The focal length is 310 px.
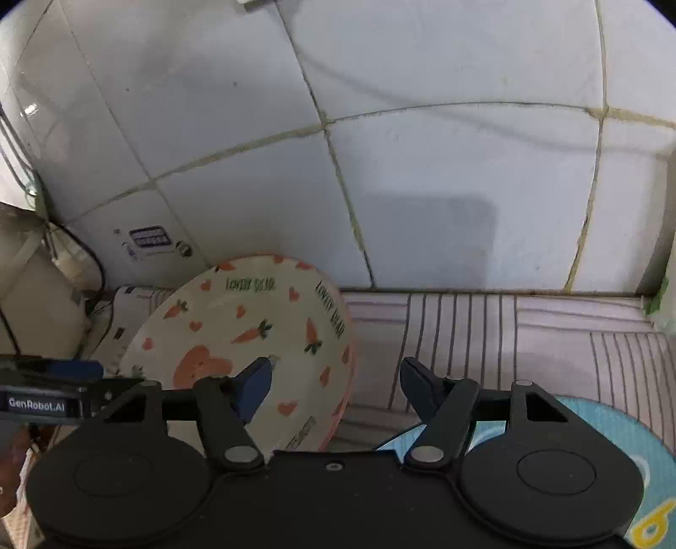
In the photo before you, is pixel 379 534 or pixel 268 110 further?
pixel 268 110

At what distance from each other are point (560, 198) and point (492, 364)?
121mm

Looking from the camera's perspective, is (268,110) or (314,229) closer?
(268,110)

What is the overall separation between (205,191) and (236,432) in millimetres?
222

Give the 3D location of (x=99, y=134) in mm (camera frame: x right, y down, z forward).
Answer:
(-220, -146, 201)

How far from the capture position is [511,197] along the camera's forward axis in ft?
0.577

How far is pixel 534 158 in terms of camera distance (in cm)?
15.2

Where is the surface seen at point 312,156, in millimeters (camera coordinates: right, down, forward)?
(-15, -89, 193)

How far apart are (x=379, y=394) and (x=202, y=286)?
171 millimetres

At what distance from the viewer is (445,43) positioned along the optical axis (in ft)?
0.387

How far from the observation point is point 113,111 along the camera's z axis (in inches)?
7.15

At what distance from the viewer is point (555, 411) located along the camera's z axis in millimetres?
66

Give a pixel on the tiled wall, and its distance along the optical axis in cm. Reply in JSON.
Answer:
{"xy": [422, 178], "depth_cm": 18.6}

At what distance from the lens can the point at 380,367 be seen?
6.77 inches

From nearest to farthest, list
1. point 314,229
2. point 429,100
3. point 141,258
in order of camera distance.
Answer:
point 429,100, point 314,229, point 141,258

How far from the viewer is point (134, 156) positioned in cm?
21.6

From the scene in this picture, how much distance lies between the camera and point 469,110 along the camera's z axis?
14.4 cm

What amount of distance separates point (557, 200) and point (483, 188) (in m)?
0.055

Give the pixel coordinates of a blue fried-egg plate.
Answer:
[625, 435]
